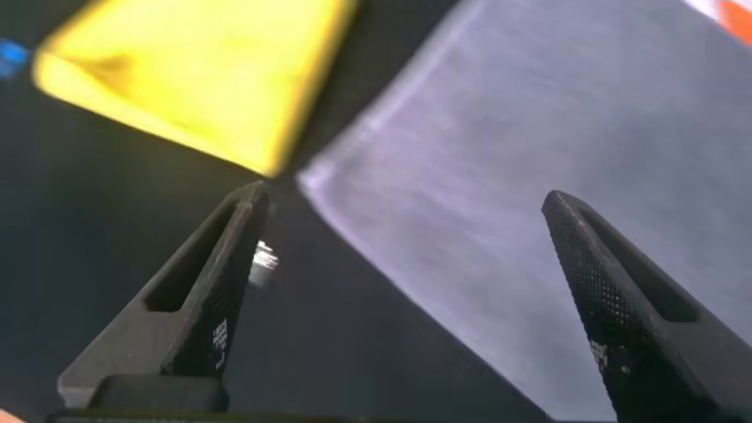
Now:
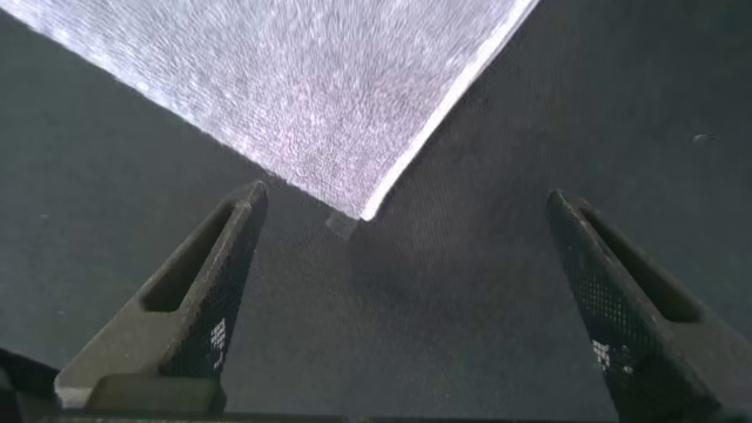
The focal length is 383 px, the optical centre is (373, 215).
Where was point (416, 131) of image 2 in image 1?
out of view
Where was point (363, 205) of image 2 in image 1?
out of view
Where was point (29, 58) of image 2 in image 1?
[483, 392]
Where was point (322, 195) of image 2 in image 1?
out of view
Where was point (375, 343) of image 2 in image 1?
out of view
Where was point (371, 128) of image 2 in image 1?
out of view
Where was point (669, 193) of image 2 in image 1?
out of view
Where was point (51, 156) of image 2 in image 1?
out of view
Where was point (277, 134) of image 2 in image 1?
out of view
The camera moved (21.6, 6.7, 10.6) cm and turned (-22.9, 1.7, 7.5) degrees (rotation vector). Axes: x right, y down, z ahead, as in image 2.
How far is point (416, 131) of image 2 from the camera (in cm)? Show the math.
In image 1: out of view, so can't triangulate
Depth: about 16.6 cm
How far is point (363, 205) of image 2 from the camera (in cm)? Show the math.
In image 1: out of view, so can't triangulate
Depth: about 18.2 cm
